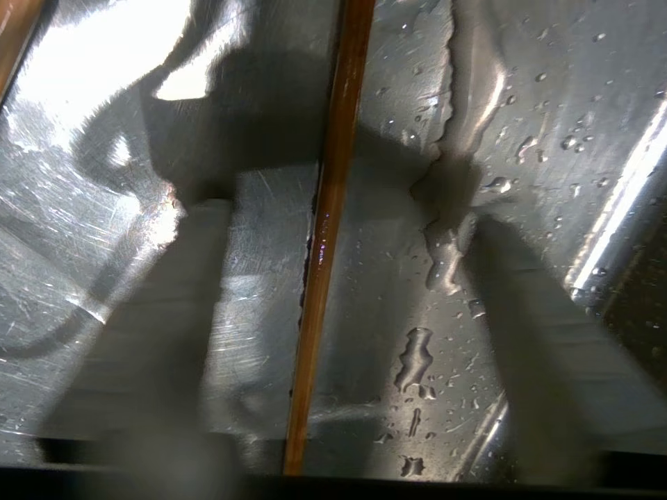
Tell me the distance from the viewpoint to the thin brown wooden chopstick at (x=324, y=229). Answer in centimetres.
13.6 cm
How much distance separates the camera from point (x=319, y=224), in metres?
0.134 m
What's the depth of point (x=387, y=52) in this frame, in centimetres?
11.3 cm
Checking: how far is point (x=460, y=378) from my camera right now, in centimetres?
17.7 cm
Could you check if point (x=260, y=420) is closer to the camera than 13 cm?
no
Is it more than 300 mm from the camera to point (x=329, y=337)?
no
